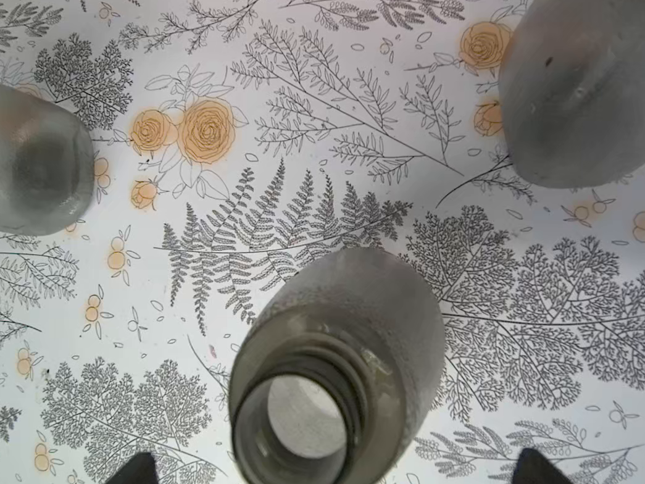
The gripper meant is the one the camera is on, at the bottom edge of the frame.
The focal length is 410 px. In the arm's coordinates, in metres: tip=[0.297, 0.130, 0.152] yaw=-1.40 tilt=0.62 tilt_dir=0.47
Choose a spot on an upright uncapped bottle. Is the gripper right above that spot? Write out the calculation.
Upright uncapped bottle: pixel (337, 390)
Spot straight below the gripper: (334, 474)
Error right in the picture ≈ 0.002 m
Error up in the picture ≈ 0.020 m
Picture right, in the arm's axes = (cos(yaw), sin(yaw)) = (cos(-1.40), sin(-1.40)) = (0.170, -0.985)
Picture up, in the arm's axes = (-sin(yaw), cos(yaw)) = (0.985, 0.170)
Move = error right · picture right + error up · picture up = 0.002 · (0.170, -0.985) + 0.020 · (0.985, 0.170) = (0.020, 0.001) m
Goal = tip + move = (0.297, 0.130) + (0.020, 0.001) = (0.317, 0.131) m
Length of the move = √(0.020² + 0.001²) = 0.02002 m
Lined up (within 0.02 m)? 0.02002 ≥ 0.02, so no
